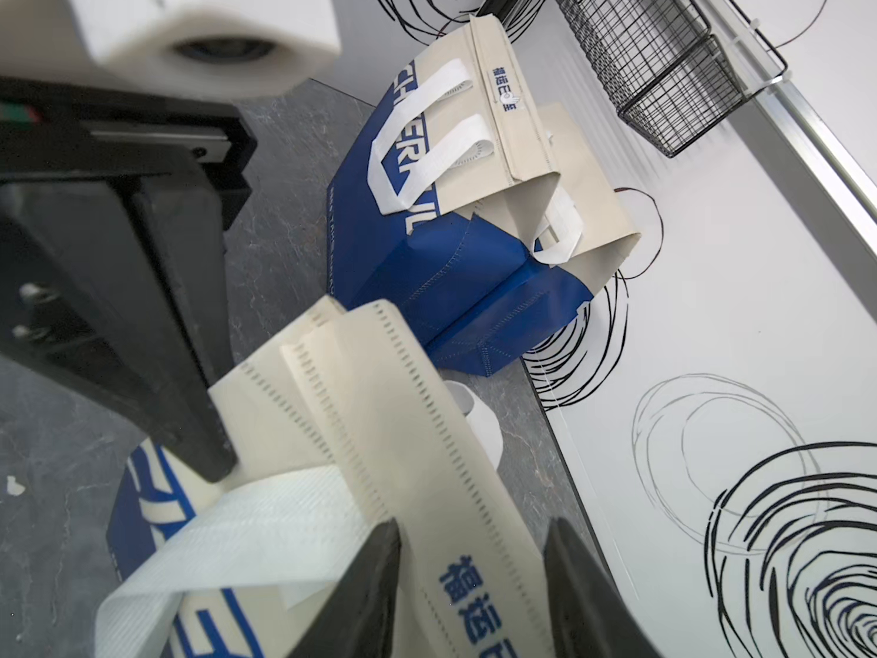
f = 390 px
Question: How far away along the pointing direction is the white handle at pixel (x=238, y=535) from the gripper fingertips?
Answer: Approximately 6 millimeters

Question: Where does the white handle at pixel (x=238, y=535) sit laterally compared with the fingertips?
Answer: Left 63 millimeters

